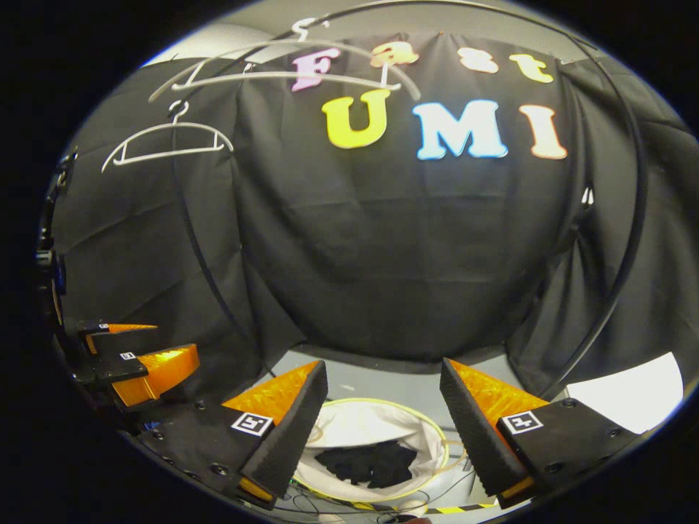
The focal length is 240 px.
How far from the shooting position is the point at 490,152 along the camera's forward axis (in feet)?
2.119

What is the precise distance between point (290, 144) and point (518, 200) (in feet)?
3.197

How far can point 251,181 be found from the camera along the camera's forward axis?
977 millimetres

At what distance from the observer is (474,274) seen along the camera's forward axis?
81.6 cm

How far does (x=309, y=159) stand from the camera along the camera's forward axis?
88.7cm

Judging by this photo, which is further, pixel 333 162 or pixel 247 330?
pixel 247 330

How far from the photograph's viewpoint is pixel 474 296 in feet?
2.822

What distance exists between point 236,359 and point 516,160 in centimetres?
156.2

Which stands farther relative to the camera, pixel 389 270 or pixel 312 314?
pixel 312 314

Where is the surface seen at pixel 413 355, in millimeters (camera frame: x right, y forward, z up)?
(326, 1104, -561)

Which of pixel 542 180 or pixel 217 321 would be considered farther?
pixel 217 321

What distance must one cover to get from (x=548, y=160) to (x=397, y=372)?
1328 mm

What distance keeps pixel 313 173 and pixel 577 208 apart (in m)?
1.090

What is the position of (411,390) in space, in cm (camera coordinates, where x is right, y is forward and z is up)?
(29.1, 98.0, -73.7)

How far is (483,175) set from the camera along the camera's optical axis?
0.679 metres

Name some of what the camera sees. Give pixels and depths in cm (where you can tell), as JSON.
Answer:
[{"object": "black cloth wall", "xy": [389, 255], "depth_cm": 89.2}, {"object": "black garment", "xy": [370, 463]}, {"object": "laundry hamper", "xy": [367, 429]}]

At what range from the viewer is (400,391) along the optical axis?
3.231ft

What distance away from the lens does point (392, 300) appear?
962mm
